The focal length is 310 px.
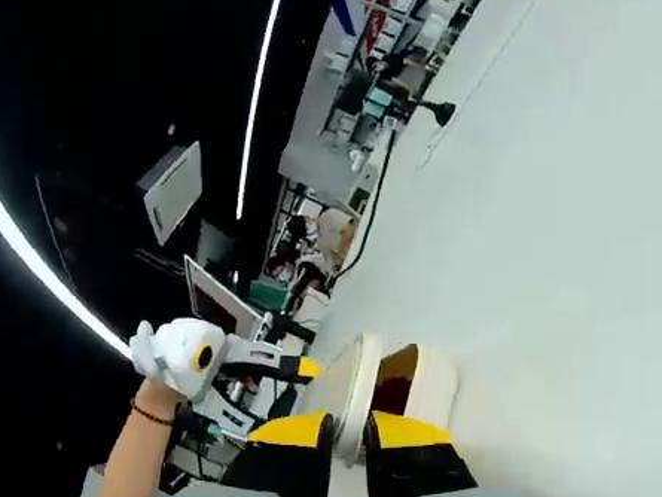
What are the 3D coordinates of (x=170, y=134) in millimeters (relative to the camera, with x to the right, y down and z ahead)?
(-1693, -1217, 2847)

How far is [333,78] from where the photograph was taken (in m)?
4.599

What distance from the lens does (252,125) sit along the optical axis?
418.1cm

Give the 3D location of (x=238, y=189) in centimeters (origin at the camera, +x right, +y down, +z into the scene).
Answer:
(-147.7, -95.1, 482.8)

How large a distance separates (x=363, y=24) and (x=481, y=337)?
16.556ft

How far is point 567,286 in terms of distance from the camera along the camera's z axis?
0.096 meters

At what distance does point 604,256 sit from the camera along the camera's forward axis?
81 millimetres

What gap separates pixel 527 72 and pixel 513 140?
0.088 meters

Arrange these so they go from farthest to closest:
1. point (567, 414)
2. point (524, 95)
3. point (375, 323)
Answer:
point (375, 323)
point (524, 95)
point (567, 414)

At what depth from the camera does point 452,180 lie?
0.300 metres

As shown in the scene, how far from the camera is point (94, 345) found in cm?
274.9

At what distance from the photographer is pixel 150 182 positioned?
267.1 centimetres

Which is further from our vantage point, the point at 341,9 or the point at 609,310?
the point at 341,9

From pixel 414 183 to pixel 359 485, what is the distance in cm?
43.0

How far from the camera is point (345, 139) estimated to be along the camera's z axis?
5.092 meters

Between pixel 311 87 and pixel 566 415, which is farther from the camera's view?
pixel 311 87

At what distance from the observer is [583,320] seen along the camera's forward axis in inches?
3.17

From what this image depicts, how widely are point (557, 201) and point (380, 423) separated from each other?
129 millimetres

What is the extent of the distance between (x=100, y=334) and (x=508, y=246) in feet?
12.897

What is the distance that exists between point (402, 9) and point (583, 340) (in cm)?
473.6

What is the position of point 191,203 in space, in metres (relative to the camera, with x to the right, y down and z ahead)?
(-1.678, -0.563, 3.489)

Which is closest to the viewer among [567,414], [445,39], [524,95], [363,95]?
[567,414]

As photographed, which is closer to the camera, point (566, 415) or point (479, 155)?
point (566, 415)
